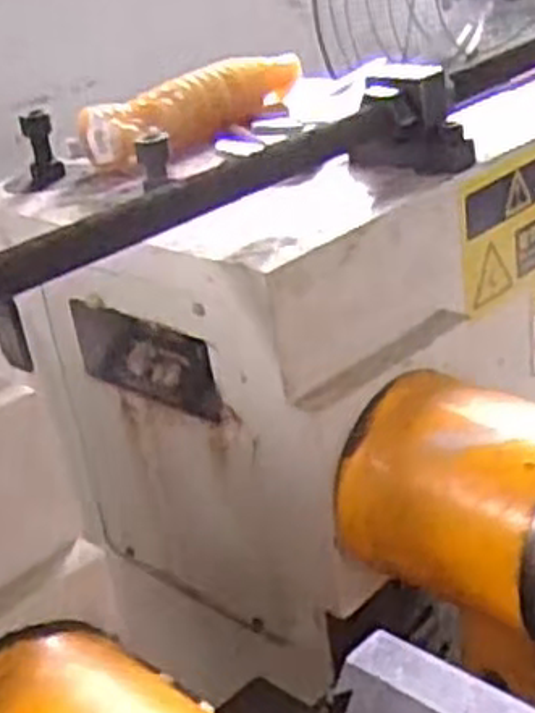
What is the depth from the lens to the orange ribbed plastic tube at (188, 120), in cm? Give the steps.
Edge pixels: (81, 149), (301, 72)
True span parallel to the image plane ≈ 18.8 cm
Span in pixels = √((301 − 81)² + (149 − 72)²) = 233 px
Focal length ≈ 1040 px
Depth = focal length × true span / span in pixels = 1040 × 18.8 / 233 = 83.9 cm
